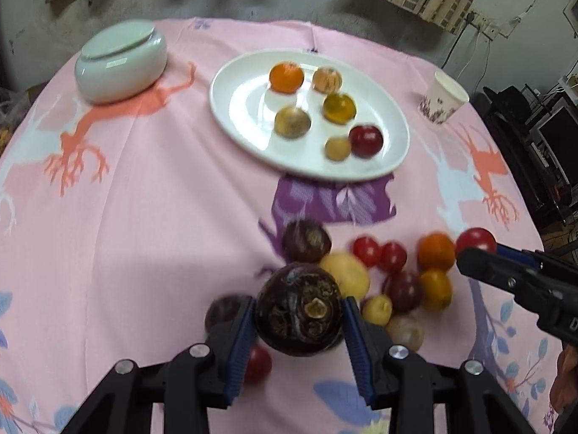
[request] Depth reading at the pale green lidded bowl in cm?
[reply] ~20.9 centimeters.
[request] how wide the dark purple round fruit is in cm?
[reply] ~3.8 centimeters.
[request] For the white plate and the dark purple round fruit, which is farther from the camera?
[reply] The white plate.
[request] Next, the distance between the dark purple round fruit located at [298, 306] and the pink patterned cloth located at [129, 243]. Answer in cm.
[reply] ~17.0 centimeters.
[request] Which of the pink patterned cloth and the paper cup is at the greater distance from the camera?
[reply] The paper cup.
